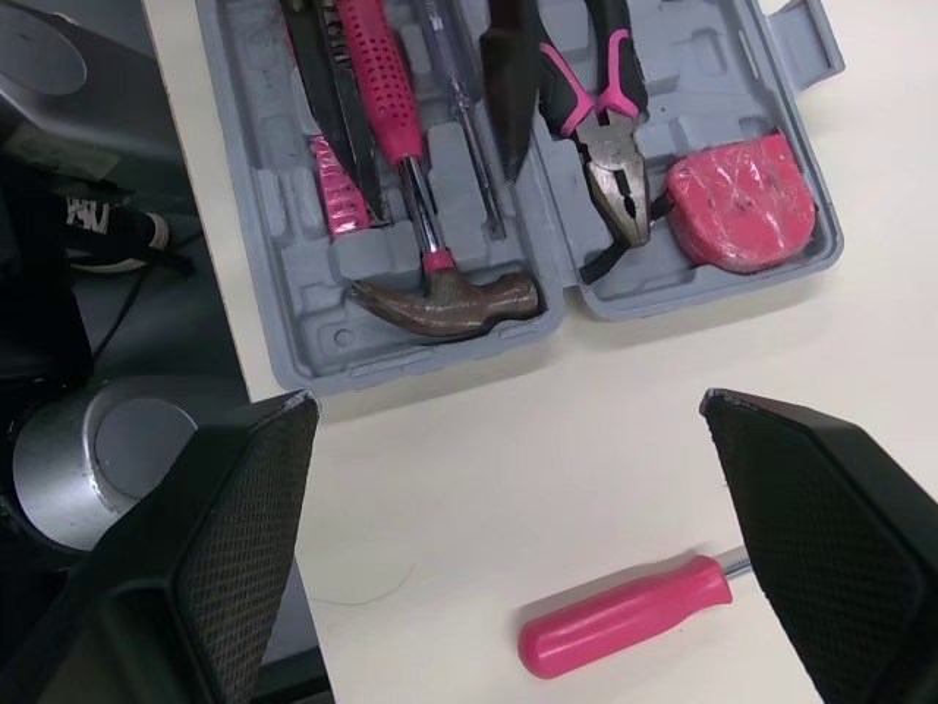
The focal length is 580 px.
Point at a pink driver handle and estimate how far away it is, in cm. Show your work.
Pixel: (567, 638)
Opposite edges: (520, 658), (724, 576)
Size in the image = √((724 − 520)² + (658 − 576)²) = 220 px
Physical size ≈ 8.7 cm
Depth = focal length × physical size ÷ size in the image = 580 × 8.7 ÷ 220 = 22.9 cm
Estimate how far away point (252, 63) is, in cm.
25.5
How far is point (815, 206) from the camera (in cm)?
24.3
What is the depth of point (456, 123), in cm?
24.4
